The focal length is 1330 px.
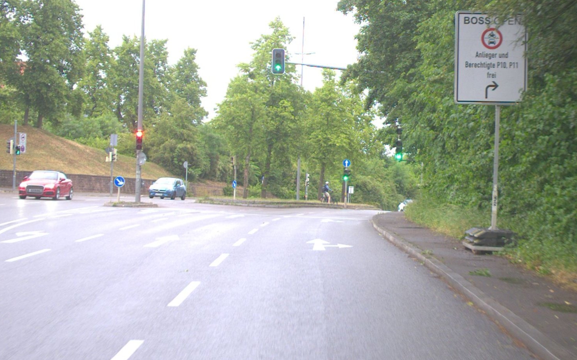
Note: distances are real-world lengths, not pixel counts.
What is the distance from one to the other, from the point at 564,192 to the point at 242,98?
5888cm

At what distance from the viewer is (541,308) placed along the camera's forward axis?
1324cm

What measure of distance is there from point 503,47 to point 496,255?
3798mm

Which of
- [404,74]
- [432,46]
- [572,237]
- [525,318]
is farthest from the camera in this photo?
[404,74]

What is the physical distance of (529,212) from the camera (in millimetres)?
24106

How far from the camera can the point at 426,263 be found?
2063cm

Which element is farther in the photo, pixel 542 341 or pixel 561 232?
pixel 561 232

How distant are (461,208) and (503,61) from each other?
9715 millimetres

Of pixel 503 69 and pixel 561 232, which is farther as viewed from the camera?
pixel 503 69

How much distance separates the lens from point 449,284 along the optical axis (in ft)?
55.5

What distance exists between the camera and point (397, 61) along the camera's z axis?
44.8 metres

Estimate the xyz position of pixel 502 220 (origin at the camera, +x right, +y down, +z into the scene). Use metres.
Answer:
(3.94, 0.74, 24.44)

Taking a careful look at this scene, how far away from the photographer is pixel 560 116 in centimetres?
2010

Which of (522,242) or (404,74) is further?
(404,74)

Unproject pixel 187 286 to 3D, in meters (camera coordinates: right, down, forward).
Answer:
(-1.24, 1.29, 16.26)

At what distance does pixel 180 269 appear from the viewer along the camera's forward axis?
1891cm

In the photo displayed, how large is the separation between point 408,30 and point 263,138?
34.2 meters

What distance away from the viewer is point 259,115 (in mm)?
78775

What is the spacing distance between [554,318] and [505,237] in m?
10.1

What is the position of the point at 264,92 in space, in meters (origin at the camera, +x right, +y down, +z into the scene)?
(-1.41, -5.15, 78.65)

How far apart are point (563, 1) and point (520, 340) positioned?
4.76m

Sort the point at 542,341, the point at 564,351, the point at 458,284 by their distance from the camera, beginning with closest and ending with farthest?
the point at 564,351
the point at 542,341
the point at 458,284

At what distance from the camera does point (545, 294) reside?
1466cm
